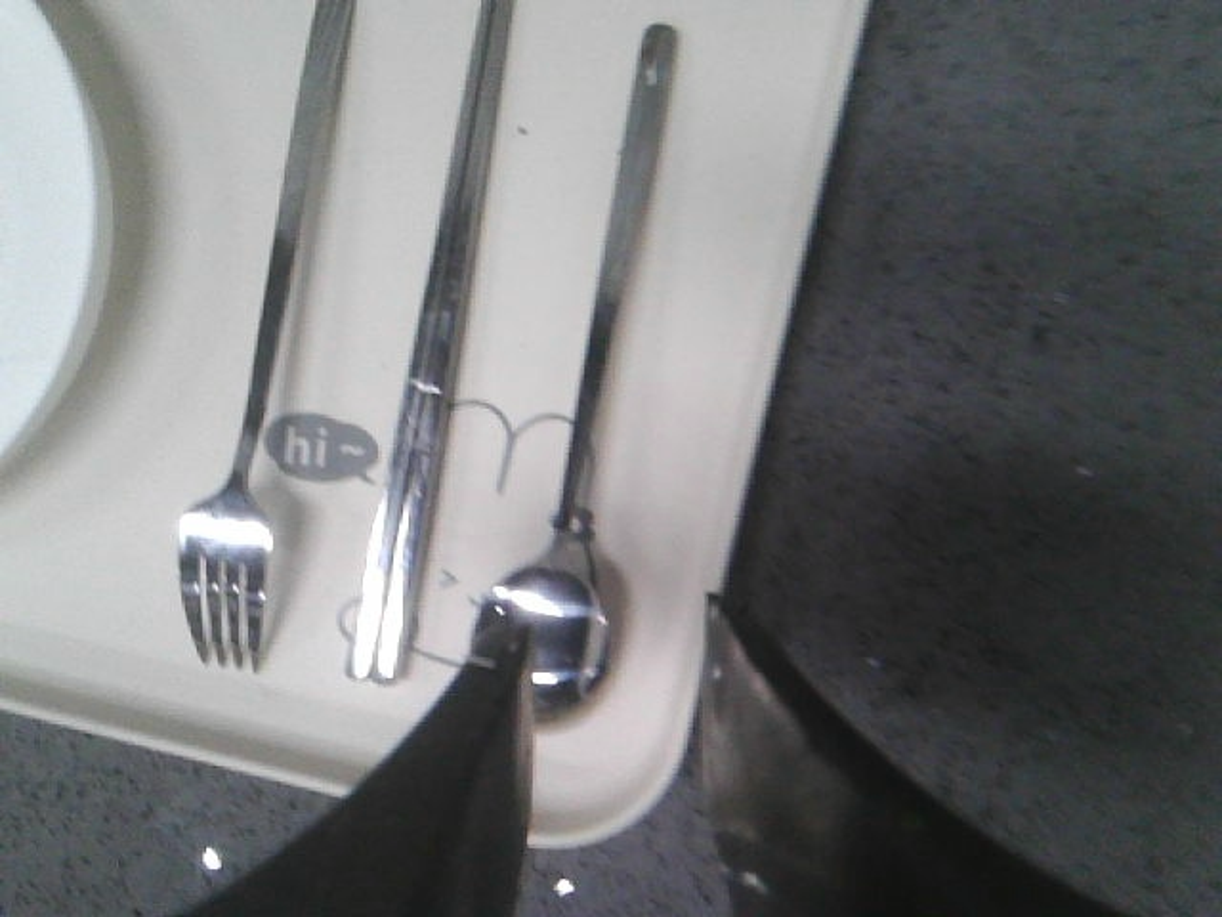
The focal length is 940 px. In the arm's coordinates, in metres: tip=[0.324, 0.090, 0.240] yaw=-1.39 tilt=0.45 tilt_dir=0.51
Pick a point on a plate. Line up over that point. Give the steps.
Plate: at (52, 195)
Going straight down, the gripper lands at: (702, 593)
Offset right in the picture ≈ -0.166 m
Offset up in the picture ≈ 0.108 m
Picture right, in the arm's axes = (cos(yaw), sin(yaw)) = (cos(-1.39), sin(-1.39)) = (0.180, -0.984)
Picture up, in the arm's axes = (-sin(yaw), cos(yaw)) = (0.984, 0.180)
Move = offset right × picture right + offset up × picture up = -0.166 × (0.180, -0.984) + 0.108 × (0.984, 0.180) = (0.076, 0.183) m
Target = tip + move = (0.324, 0.090) + (0.076, 0.183) = (0.400, 0.273) m
Distance to move = √(0.076² + 0.183²) = 0.198 m
Lined up to begin with (within 0.02 m)? 0.198 ≥ 0.02, so no
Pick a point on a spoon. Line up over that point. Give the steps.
Spoon: at (548, 593)
Going straight down, the gripper lands at: (702, 593)
Offset right in the picture ≈ -0.040 m
Offset up in the picture ≈ 0.000 m
Picture right, in the arm's axes = (cos(yaw), sin(yaw)) = (cos(-1.39), sin(-1.39)) = (0.180, -0.984)
Picture up, in the arm's axes = (-sin(yaw), cos(yaw)) = (0.984, 0.180)
Move = offset right × picture right + offset up × picture up = -0.040 × (0.180, -0.984) + 0.000 × (0.984, 0.180) = (-0.007, 0.039) m
Target = tip + move = (0.324, 0.090) + (-0.007, 0.039) = (0.317, 0.129) m
Distance to move = √((-0.007)² + 0.039²) = 0.040 m
Lined up to begin with (within 0.02 m)? 0.040 ≥ 0.02, so no
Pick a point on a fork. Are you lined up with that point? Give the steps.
Fork: at (226, 539)
Going straight down, the gripper lands at: (702, 593)
Offset right in the picture ≈ -0.121 m
Offset up in the picture ≈ 0.016 m
Picture right, in the arm's axes = (cos(yaw), sin(yaw)) = (cos(-1.39), sin(-1.39)) = (0.180, -0.984)
Picture up, in the arm's axes = (-sin(yaw), cos(yaw)) = (0.984, 0.180)
Move = offset right × picture right + offset up × picture up = -0.121 × (0.180, -0.984) + 0.016 × (0.984, 0.180) = (-0.006, 0.122) m
Target = tip + move = (0.324, 0.090) + (-0.006, 0.122) = (0.318, 0.212) m
Distance to move = √((-0.006)² + 0.122²) = 0.122 m
Lined up (within 0.02 m)? 0.122 ≥ 0.02, so no
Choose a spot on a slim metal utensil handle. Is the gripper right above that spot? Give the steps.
Slim metal utensil handle: at (325, 42)
Going straight down, the gripper lands at: (702, 593)
Offset right in the picture ≈ -0.095 m
Offset up in the picture ≈ 0.147 m
Picture right, in the arm's axes = (cos(yaw), sin(yaw)) = (cos(-1.39), sin(-1.39)) = (0.180, -0.984)
Picture up, in the arm's axes = (-sin(yaw), cos(yaw)) = (0.984, 0.180)
Move = offset right × picture right + offset up × picture up = -0.095 × (0.180, -0.984) + 0.147 × (0.984, 0.180) = (0.128, 0.120) m
Target = tip + move = (0.324, 0.090) + (0.128, 0.120) = (0.452, 0.210) m
Distance to move = √(0.128² + 0.120²) = 0.175 m
Lined up (within 0.02 m)? 0.175 ≥ 0.02, so no
